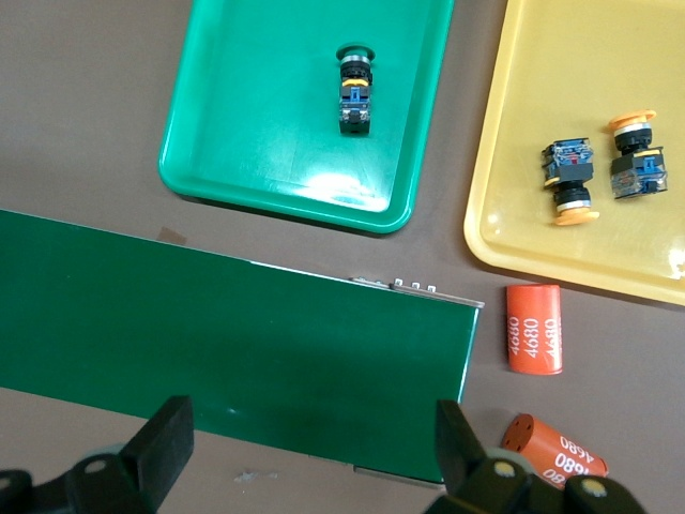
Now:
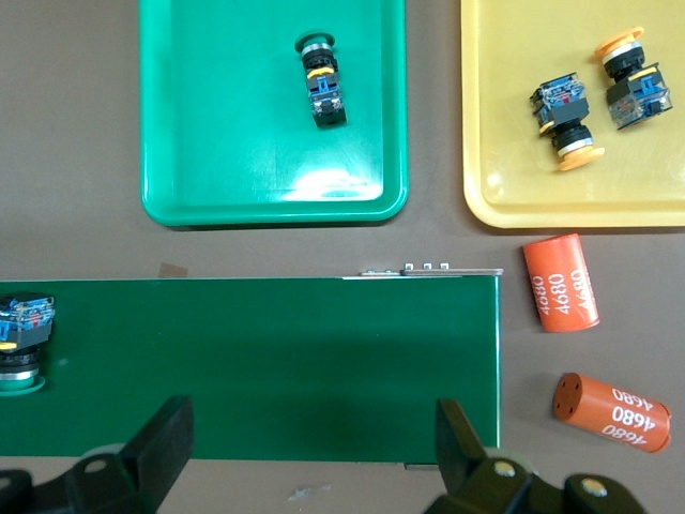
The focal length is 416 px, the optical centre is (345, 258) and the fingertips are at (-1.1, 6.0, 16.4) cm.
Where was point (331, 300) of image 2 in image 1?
[319, 298]
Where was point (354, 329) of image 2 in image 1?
[335, 329]
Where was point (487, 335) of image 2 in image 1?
[457, 362]
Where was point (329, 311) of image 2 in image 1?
[315, 307]
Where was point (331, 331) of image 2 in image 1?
[313, 326]
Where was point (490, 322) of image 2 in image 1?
[462, 350]
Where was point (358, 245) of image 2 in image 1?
[353, 252]
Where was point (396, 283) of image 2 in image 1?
[384, 294]
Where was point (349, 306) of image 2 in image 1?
[335, 307]
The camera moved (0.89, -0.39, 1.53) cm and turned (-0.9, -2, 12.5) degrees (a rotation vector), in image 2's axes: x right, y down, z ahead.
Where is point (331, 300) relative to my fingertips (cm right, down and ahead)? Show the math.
Same point in image 1: (319, 298)
Lens distortion: small
With the camera's turn undone = (319, 298) rotated by (0.9, 2, -12.5) degrees = (342, 295)
Disparity in x = 342 - 331 = 11 px
Pixels from centre = 342 - 345 = -3 px
Depth = (focal length * move right - pixels from centre * move ahead) / disparity = (416 * 0.89 - (-3) * 1.53) / 11 = (370.24 - (-4.59)) / 11 = 374.83 / 11 = 34.1 cm
Right of the camera = (x - centre x) * depth / focal length = (331 - 345) * 34.1 / 416 = -1.1 cm
Down from the camera = (y - centre y) * depth / focal length = (300 - 258) * 34.1 / 416 = 3.4 cm
Offset = (right, down, depth) - fingertips = (-1.1, 3.4, 34.1) - (-1.1, 6.0, 16.4) = (0.0, -2.6, 17.7) cm
Is that point where the fingertips would close? no
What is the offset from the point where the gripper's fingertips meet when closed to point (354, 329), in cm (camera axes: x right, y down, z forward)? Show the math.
Same point in image 1: (335, 329)
Lens distortion: small
With the camera's turn undone = (335, 329) rotated by (0.9, 2, -12.5) degrees = (364, 321)
Disparity in x = 364 - 354 = 10 px
Pixels from centre = 364 - 345 = 19 px
Depth = (focal length * move right - pixels from centre * move ahead) / disparity = (416 * 0.89 - 19 * 1.53) / 10 = (370.24 - 29.07) / 10 = 341.17 / 10 = 34.1 cm
Right of the camera = (x - centre x) * depth / focal length = (354 - 345) * 34.1 / 416 = 0.7 cm
Down from the camera = (y - centre y) * depth / focal length = (329 - 258) * 34.1 / 416 = 5.8 cm
Offset = (right, down, depth) - fingertips = (0.7, 5.8, 34.1) - (-1.1, 6.0, 16.4) = (1.8, -0.2, 17.7) cm
Is that point where the fingertips would close? no
